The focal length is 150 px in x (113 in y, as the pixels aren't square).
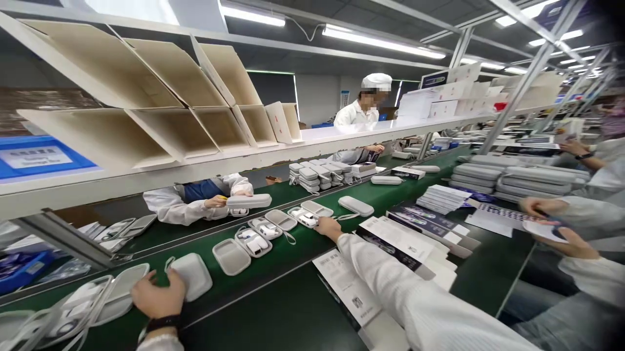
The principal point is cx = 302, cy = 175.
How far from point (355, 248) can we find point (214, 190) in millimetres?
833

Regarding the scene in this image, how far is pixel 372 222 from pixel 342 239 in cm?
15.1

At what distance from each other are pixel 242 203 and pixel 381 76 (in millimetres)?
1280

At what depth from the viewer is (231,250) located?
563mm

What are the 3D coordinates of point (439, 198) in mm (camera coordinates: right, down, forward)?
(614, 138, 684)

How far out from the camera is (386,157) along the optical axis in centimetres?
174.8

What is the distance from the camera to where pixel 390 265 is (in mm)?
315

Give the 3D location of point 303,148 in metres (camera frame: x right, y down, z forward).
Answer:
(0.000, -0.079, 0.337)

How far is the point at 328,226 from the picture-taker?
1.848 feet

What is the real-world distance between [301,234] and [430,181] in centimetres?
106.3

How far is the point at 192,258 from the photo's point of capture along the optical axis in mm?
505

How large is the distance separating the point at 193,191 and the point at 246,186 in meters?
0.32

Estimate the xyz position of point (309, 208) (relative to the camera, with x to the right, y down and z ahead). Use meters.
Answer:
(0.030, 0.219, 0.778)

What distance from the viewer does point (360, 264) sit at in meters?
0.36

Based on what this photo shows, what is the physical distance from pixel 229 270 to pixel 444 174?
140.7 centimetres

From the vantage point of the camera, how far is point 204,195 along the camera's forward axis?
2.858 feet

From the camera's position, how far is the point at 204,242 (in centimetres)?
72.8

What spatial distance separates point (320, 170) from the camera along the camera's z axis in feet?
3.12
